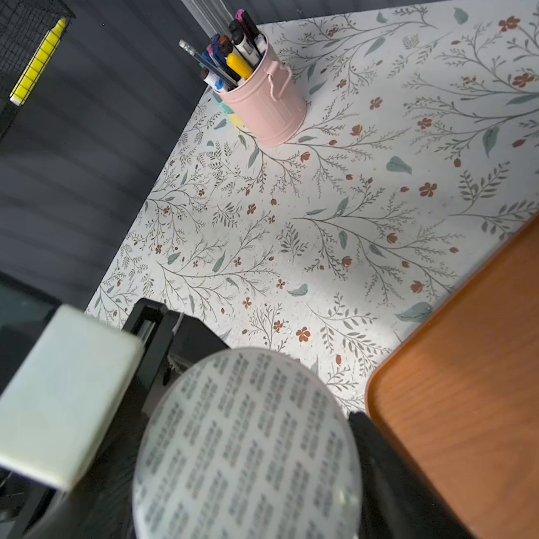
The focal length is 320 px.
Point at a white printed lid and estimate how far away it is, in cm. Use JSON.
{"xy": [246, 465], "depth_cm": 6.8}
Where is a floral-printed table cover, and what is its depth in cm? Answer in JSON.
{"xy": [312, 241], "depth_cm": 40.0}
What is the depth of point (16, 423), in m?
0.061
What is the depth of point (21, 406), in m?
0.062
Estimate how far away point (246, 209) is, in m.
0.488
